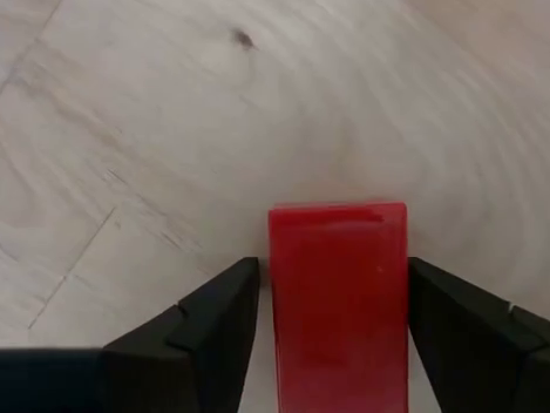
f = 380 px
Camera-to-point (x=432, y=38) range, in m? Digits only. 0.105
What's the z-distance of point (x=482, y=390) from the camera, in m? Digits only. 0.065
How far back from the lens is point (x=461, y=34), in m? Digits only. 0.105
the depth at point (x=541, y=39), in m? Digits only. 0.105
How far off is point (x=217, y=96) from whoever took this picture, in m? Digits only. 0.107
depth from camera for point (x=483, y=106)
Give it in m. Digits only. 0.107
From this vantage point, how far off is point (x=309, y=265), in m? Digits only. 0.093
